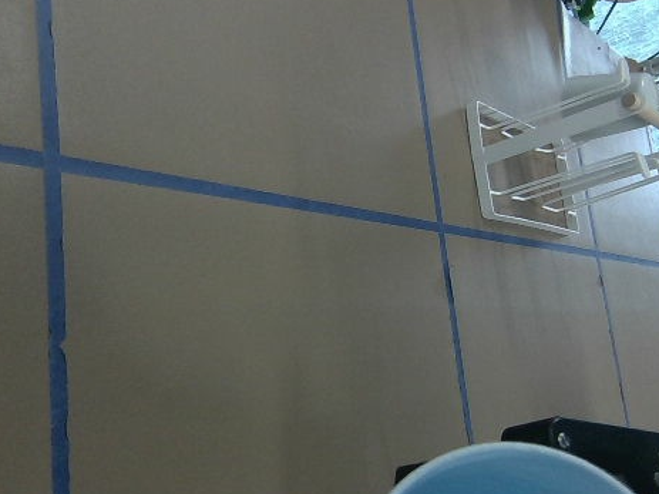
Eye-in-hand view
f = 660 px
- Estimate the camera's range to the spot at x=533, y=12.
A. 354.0 cm B. 229.7 cm C. 96.7 cm D. 149.1 cm
- C
- depth from camera for the spot at x=608, y=217
A. 427.7 cm B. 209.0 cm C. 102.1 cm
- C
- what's the real distance the spot at x=533, y=12 to the spot at x=279, y=248
A. 139.9 cm B. 290.5 cm C. 67.3 cm D. 603.4 cm
- C
- The spot at x=279, y=248 is less than 90 cm from camera, true?
A. Yes B. No
- A
- If you stretched a string from the spot at x=305, y=386 straight to the spot at x=155, y=321, how long would it be?
A. 6.1 cm B. 13.0 cm
- B
- Which is further off, the spot at x=305, y=386 or the spot at x=155, y=321?
A. the spot at x=305, y=386 B. the spot at x=155, y=321
- A
